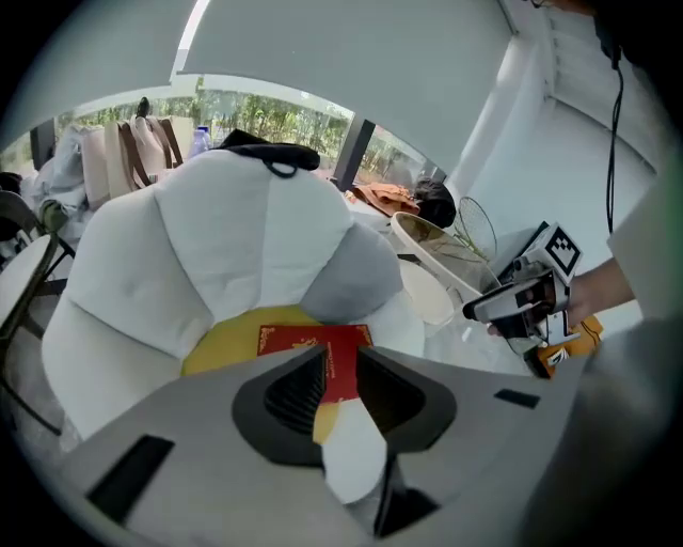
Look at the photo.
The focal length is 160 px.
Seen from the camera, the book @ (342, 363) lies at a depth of 0.334 m.
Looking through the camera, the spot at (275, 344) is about 0.317 m away.
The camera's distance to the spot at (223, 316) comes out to 0.342 m.
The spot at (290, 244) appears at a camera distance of 0.368 m.
